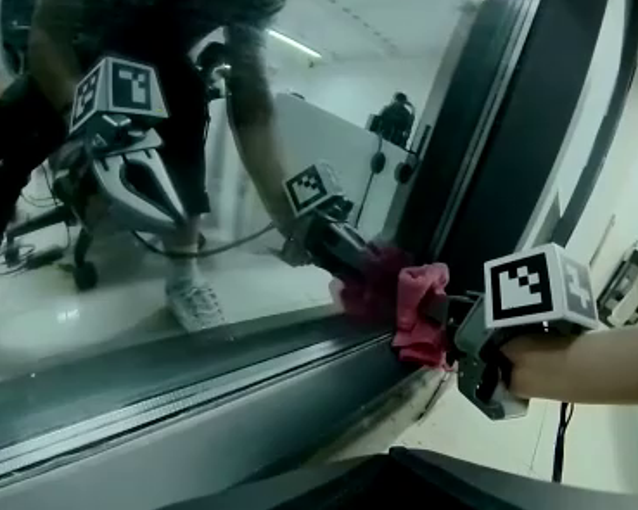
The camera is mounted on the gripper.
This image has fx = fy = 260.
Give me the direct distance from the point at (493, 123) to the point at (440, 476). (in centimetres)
42
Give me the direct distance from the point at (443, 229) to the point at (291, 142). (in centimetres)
72
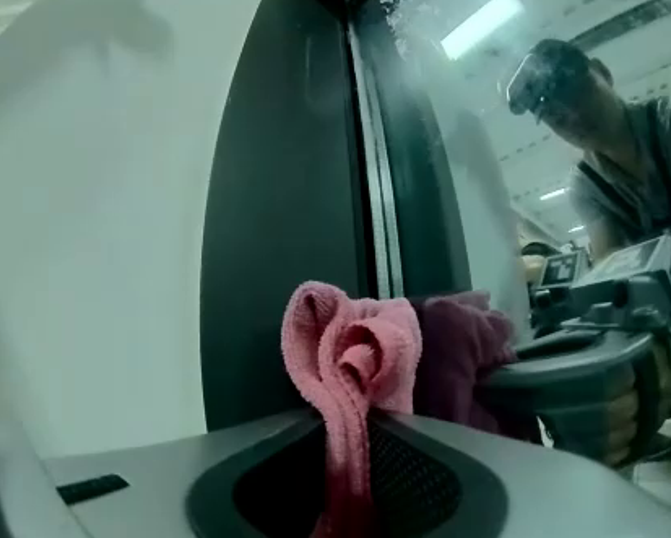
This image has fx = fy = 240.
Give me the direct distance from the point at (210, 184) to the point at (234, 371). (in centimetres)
9
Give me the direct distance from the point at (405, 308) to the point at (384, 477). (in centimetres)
7
